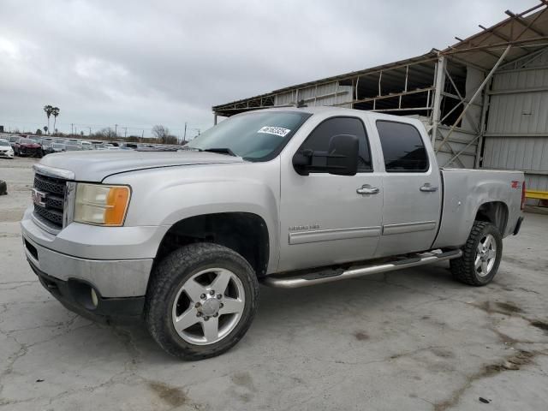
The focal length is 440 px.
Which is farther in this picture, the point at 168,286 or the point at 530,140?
the point at 530,140

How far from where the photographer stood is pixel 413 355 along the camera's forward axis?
3.26 metres

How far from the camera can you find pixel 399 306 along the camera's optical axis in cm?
438

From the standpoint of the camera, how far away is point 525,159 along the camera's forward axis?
51.7 feet

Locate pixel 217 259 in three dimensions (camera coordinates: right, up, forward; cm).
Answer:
(-38, -36, 293)

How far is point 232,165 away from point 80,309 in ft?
4.49

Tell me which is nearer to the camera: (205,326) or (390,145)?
(205,326)

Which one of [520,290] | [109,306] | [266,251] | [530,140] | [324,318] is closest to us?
[109,306]

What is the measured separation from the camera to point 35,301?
4.03 meters

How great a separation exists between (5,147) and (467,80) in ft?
95.9

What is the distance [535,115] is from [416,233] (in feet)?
45.5

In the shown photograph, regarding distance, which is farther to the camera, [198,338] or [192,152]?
[192,152]

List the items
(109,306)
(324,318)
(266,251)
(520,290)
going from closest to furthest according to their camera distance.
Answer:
1. (109,306)
2. (266,251)
3. (324,318)
4. (520,290)

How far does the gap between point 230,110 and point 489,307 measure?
81.2ft

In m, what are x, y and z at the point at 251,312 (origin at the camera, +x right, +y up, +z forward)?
(-0.16, -0.78, 3.15)

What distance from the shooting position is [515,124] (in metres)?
15.9

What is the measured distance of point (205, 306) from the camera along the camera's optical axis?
9.70ft

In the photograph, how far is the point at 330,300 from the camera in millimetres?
4457

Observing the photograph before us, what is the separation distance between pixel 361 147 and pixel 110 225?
230cm

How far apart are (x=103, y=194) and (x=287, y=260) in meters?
1.46

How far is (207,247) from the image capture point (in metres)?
2.97

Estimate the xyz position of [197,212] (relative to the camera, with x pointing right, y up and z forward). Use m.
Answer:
(-0.50, -0.05, 2.86)

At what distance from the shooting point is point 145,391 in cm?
263
